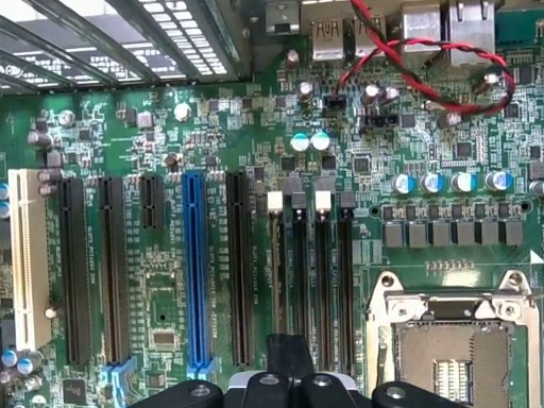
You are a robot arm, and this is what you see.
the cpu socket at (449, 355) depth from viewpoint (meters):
0.197
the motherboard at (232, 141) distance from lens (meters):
0.199
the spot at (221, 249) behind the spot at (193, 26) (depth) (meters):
0.076
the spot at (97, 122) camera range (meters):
0.201
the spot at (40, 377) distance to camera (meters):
0.209
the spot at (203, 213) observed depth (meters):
0.196
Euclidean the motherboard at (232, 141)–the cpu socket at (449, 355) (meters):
0.141
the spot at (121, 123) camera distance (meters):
0.201
